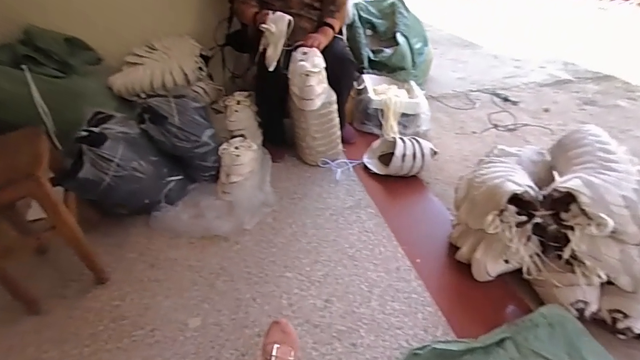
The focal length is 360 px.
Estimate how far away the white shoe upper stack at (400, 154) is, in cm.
140.0
